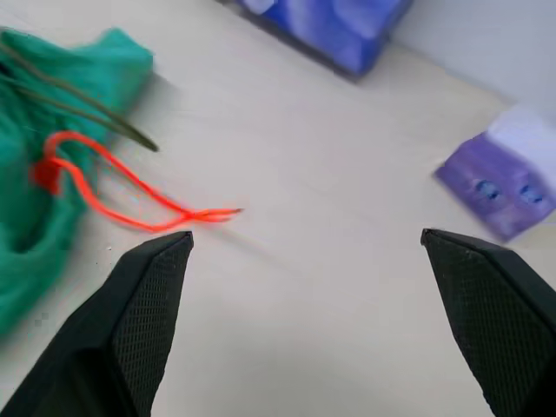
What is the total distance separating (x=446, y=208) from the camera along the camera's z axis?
41.2cm

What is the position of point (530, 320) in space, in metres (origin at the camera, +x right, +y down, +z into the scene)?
(0.046, 0.020, 0.061)

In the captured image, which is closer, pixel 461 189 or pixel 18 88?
pixel 18 88

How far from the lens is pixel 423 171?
437 millimetres

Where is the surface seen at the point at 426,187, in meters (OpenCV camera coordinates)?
(0.191, -0.027, 0.425)

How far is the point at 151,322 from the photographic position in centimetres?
7.2

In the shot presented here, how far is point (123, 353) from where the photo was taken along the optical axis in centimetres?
6.0

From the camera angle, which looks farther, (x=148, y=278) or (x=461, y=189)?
(x=461, y=189)

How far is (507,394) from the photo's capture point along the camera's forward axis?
0.219ft

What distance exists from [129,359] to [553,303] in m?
0.08

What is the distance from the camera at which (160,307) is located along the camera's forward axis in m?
0.08

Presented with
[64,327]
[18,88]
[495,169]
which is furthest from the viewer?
[495,169]

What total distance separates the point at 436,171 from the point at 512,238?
0.12 meters

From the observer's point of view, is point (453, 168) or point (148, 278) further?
point (453, 168)

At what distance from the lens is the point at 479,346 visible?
76 mm

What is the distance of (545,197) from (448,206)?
0.308ft

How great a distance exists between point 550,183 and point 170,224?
1.315 ft

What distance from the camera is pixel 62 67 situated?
0.32 m

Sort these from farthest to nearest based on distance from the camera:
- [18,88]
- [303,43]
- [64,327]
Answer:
[303,43]
[18,88]
[64,327]

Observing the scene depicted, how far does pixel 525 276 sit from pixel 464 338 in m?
0.02

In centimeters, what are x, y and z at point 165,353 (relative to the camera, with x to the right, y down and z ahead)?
(-2.5, 3.4, 8.0)

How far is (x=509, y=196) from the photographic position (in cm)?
37.0

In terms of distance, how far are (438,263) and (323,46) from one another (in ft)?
1.49
